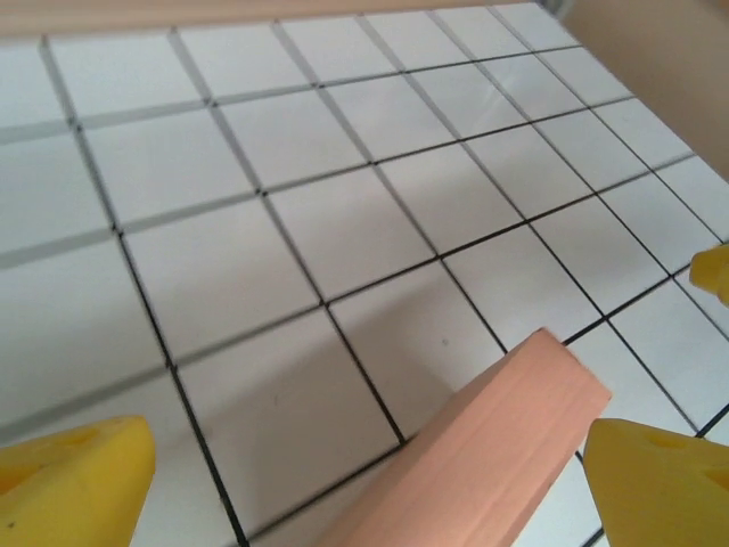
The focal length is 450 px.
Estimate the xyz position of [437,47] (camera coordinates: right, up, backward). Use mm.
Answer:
(84, 253, -496)

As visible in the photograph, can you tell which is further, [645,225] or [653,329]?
[645,225]

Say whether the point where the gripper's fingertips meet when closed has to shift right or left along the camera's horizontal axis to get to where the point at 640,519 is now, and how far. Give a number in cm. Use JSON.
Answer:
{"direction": "right", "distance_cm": 4.7}

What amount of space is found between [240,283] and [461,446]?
17.9 cm

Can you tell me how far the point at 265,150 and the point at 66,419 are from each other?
0.226 meters

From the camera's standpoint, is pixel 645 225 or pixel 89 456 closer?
pixel 89 456

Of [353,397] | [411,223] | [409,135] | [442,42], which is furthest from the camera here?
[442,42]

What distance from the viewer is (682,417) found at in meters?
0.320

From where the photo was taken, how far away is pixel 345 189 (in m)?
0.355

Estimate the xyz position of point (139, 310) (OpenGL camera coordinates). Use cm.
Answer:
(-13.2, -2.0, -26.6)

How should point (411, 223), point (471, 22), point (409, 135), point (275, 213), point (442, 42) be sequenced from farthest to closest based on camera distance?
1. point (471, 22)
2. point (442, 42)
3. point (409, 135)
4. point (411, 223)
5. point (275, 213)

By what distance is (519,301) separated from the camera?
1.115ft

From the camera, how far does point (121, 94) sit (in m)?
0.348

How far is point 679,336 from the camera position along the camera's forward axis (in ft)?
1.187

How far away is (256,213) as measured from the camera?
1.057 feet

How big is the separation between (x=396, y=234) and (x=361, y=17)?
0.950 feet

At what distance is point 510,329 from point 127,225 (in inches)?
10.72

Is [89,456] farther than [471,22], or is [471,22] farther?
[471,22]

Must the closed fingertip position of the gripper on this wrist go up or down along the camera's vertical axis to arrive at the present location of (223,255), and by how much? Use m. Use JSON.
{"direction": "up", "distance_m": 0.048}

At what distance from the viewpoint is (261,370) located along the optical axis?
0.871 ft

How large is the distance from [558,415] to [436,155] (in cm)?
27.5

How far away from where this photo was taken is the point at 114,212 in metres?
0.295

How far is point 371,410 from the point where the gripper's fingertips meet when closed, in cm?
18.2

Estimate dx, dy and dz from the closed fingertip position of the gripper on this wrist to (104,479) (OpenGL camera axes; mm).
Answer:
(-46, -1, 16)

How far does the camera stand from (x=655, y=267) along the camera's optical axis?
0.397m

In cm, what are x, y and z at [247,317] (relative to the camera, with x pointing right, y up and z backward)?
(-7.1, -2.6, -28.0)

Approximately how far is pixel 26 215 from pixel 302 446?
222 millimetres
